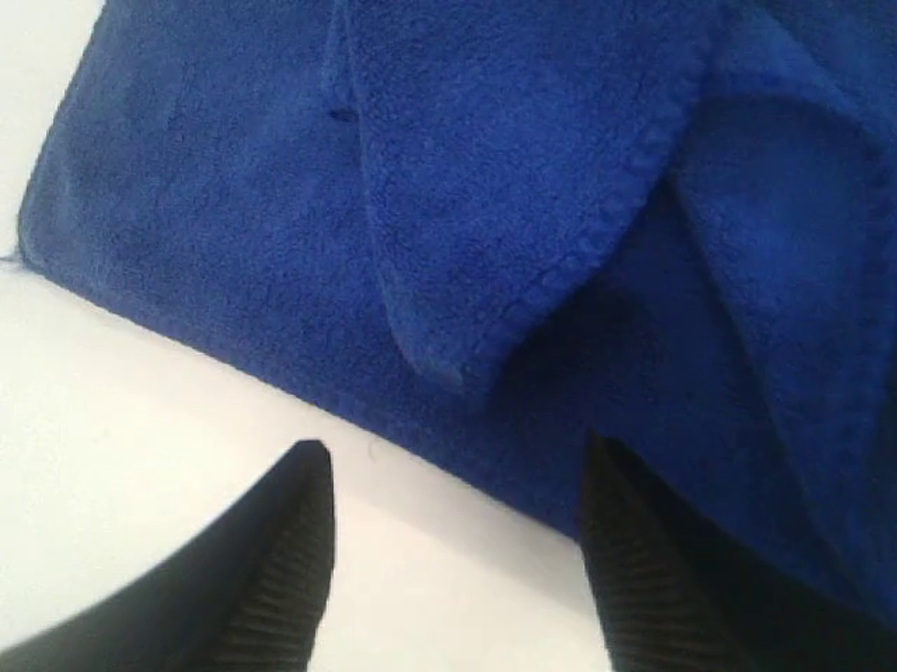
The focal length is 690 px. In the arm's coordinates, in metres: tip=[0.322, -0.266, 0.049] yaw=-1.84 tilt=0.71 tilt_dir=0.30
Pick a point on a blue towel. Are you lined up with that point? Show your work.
Blue towel: pixel (502, 227)
Where the gripper would land if lowered straight down: (510, 484)
Gap right in the picture ≈ 0.006 m
Gap up in the picture ≈ 0.049 m
Picture right, in the arm's axes = (cos(yaw), sin(yaw)) = (cos(-1.84), sin(-1.84)) = (-0.266, -0.964)
Picture up, in the arm's axes = (-sin(yaw), cos(yaw)) = (0.964, -0.266)
Move = gap right * picture right + gap up * picture up = 0.006 * (-0.266, -0.964) + 0.049 * (0.964, -0.266) = (0.046, -0.019) m
Goal = tip + move = (0.322, -0.266) + (0.046, -0.019) = (0.368, -0.285) m
Length of the move = sqrt(0.046^2 + (-0.019)^2) = 0.050 m
Lined up (within 0.02 m)? 0.050 >= 0.02, so no
